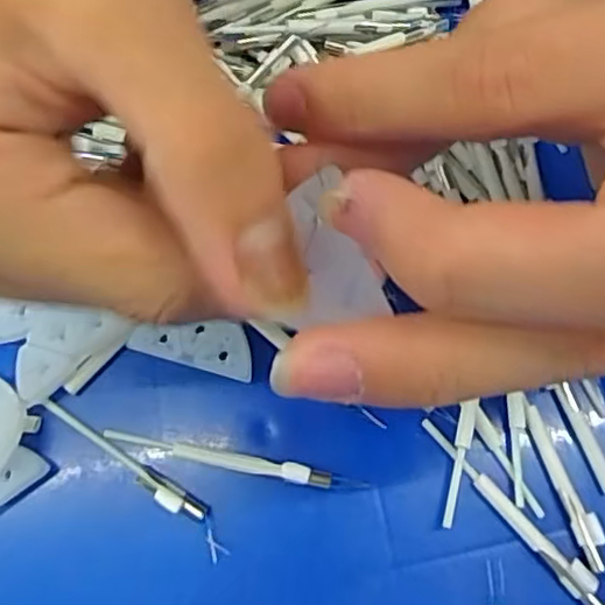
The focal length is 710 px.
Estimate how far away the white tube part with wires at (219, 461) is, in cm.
21.0
